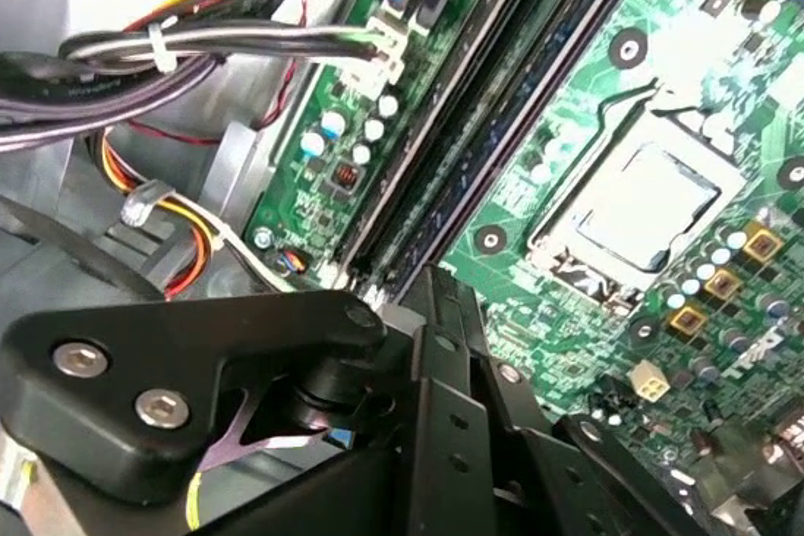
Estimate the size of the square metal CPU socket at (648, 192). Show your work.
Real span ~ 5.6 cm
Endpoints: (603, 275), (685, 126)
Span in pixels = sqrt((685 - 603)**2 + (275 - 126)**2) = 170 px
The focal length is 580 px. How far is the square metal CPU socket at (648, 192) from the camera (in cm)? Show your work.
Distance = focal length * real span / span in pixels = 580 * 5.6 / 170 = 19.1 cm
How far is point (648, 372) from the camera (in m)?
0.236
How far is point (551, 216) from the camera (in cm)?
20.8
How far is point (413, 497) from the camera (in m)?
0.074
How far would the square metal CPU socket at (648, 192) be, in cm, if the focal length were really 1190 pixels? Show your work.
Distance = focal length * real span / span in pixels = 1190 * 5.6 / 170 = 39.2 cm
